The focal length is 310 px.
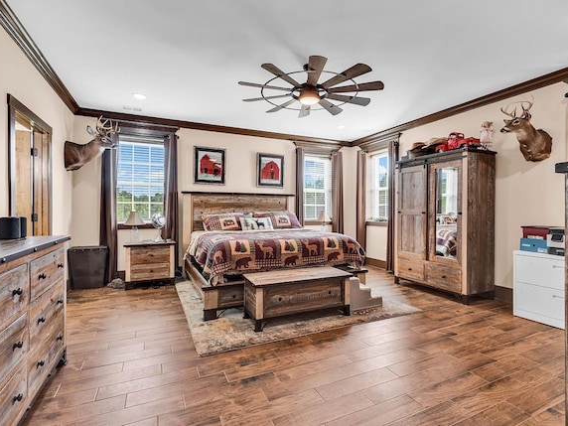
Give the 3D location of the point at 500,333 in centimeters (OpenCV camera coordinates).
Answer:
(204, 113, 285)

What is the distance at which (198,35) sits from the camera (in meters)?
2.68

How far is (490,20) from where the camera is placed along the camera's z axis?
94.5 inches

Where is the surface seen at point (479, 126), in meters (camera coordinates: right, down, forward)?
(2.66, -1.18, 4.15)

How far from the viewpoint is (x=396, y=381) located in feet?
6.73

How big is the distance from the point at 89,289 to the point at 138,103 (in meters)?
2.73

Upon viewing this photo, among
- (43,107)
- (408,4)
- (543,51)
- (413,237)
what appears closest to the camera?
(408,4)

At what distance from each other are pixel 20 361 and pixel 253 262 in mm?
2028

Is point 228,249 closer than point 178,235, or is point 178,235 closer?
point 228,249

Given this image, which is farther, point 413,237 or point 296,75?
point 413,237

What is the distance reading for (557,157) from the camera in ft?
10.9

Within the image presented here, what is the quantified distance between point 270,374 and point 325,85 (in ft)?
8.52

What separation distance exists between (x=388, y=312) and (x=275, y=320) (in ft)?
4.15

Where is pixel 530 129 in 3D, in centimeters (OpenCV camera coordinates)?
(270, -91, 332)

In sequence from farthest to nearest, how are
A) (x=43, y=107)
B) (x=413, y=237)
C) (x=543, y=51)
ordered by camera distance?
(x=413, y=237), (x=43, y=107), (x=543, y=51)

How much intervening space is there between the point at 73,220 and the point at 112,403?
3.69 m

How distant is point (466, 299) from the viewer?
3711 mm

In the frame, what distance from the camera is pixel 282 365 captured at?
2276mm

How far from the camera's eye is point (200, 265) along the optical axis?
388 cm

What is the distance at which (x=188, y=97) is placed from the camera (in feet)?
13.6

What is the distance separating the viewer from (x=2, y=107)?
244 cm

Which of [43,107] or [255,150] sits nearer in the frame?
[43,107]

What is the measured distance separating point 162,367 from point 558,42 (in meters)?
4.27
